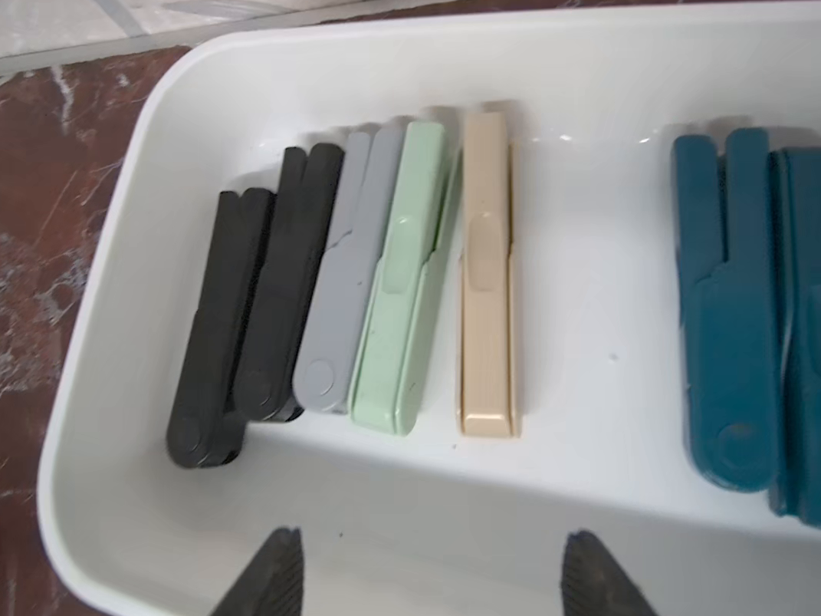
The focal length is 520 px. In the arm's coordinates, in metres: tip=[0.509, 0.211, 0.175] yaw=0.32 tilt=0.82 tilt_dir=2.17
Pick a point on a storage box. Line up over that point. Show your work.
Storage box: at (80, 367)
Going straight down, the gripper lands at: (523, 486)
Offset right in the image ≈ -0.196 m
Offset up in the image ≈ 0.047 m
Image right, in the arm's axes = (cos(yaw), sin(yaw)) = (cos(0.32), sin(0.32)) = (0.949, 0.315)
Image up, in the arm's axes = (-sin(yaw), cos(yaw)) = (-0.315, 0.949)
Move = offset right · image right + offset up · image up = -0.196 · (0.949, 0.315) + 0.047 · (-0.315, 0.949) = (-0.201, -0.017) m
Goal = tip + move = (0.509, 0.211) + (-0.201, -0.017) = (0.308, 0.194) m
Distance to move = √((-0.201)² + (-0.017)²) = 0.202 m
Already lined up (within 0.02 m)? 0.202 ≥ 0.02, so no
